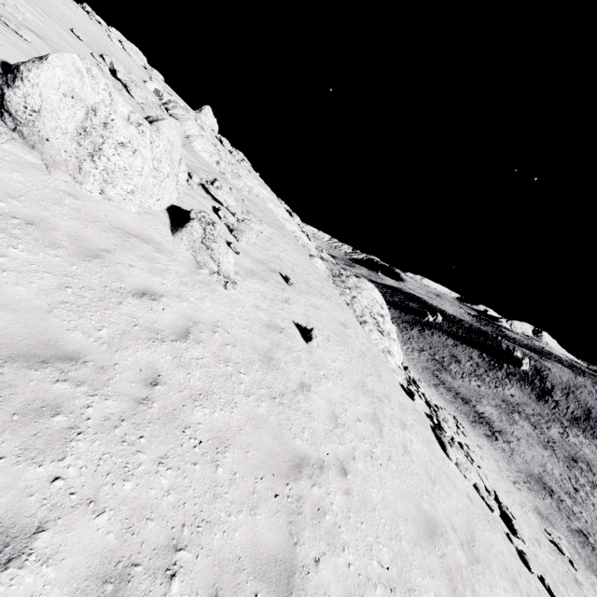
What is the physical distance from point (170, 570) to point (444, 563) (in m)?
6.10

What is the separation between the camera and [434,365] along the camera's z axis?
191ft

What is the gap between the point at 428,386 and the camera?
145 feet

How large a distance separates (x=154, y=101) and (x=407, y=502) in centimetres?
2392

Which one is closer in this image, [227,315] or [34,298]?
[34,298]

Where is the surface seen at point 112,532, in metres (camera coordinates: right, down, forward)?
(-1.86, 2.33, 2.98)

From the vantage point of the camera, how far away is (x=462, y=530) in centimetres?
817

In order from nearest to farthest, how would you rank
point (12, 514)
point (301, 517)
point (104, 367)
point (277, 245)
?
point (12, 514)
point (104, 367)
point (301, 517)
point (277, 245)

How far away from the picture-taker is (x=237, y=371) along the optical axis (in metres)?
6.15

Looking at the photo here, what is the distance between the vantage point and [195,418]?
4.62 meters

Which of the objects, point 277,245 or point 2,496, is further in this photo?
point 277,245

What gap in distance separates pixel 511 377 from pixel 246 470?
7759 centimetres

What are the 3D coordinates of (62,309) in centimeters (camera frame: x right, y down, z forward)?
(-351, 16, 445)

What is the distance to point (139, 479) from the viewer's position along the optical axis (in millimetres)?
3482

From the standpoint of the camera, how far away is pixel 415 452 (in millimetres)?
9656

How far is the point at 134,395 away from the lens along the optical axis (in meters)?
4.21

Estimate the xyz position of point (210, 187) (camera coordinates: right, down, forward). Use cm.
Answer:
(-401, -503, 1359)

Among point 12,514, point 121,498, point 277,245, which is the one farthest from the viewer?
point 277,245

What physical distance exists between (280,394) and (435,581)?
4518mm

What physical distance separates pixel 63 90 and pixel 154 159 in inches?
91.7

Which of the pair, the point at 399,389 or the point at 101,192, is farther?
the point at 399,389

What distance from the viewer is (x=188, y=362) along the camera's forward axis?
5410 millimetres

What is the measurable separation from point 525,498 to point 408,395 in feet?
69.6
